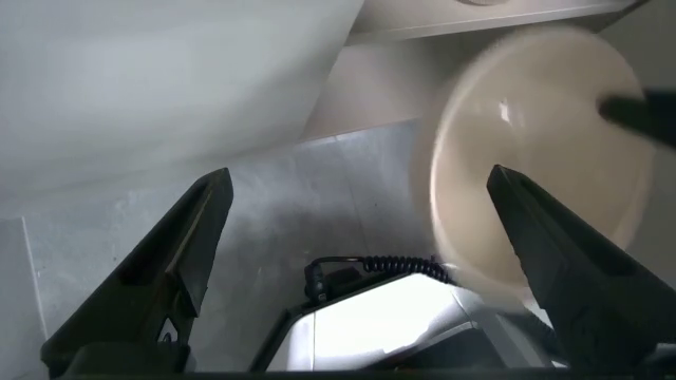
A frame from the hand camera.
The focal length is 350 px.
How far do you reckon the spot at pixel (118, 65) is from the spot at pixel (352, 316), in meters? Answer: The segment joining the spot at pixel (118, 65) and the spot at pixel (352, 316) has a length of 0.367 m.
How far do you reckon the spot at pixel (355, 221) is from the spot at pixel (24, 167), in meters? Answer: The segment joining the spot at pixel (355, 221) and the spot at pixel (24, 167) has a length of 0.511 m.
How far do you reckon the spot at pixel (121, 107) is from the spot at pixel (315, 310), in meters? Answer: The segment joining the spot at pixel (121, 107) and the spot at pixel (315, 310) has a length of 0.303 m.
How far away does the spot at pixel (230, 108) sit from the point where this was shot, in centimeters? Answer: The spot at pixel (230, 108) has a depth from the camera of 31.6 cm.
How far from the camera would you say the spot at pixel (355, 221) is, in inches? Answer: Relative to the camera, the spot at pixel (355, 221) sits at a depth of 27.4 in.
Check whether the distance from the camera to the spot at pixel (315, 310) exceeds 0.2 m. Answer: Yep.
